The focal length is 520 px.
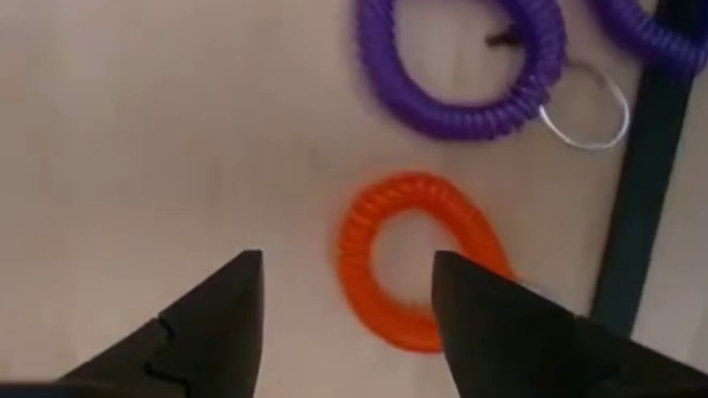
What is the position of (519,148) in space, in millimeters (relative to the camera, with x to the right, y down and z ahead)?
(48, -15, 157)

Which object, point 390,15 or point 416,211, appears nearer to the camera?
point 390,15

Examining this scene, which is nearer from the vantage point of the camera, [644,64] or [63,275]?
[63,275]

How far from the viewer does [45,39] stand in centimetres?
11.6

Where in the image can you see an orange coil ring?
(419, 284)

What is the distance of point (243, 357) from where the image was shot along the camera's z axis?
0.272 ft

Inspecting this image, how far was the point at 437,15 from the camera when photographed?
13.8cm

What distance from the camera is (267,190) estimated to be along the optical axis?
0.141 m

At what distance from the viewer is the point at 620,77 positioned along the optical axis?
0.520 ft

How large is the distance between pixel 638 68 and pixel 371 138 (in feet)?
0.270

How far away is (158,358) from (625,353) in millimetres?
57

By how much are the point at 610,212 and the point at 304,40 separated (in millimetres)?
112

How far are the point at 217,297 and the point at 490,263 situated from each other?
95 millimetres

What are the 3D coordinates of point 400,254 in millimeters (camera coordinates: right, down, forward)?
(13, 16, 158)

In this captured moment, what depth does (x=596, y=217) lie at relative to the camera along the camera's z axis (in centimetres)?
17.2

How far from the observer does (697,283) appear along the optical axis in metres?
0.192

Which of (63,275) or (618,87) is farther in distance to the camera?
(618,87)

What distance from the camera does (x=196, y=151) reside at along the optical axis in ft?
0.437
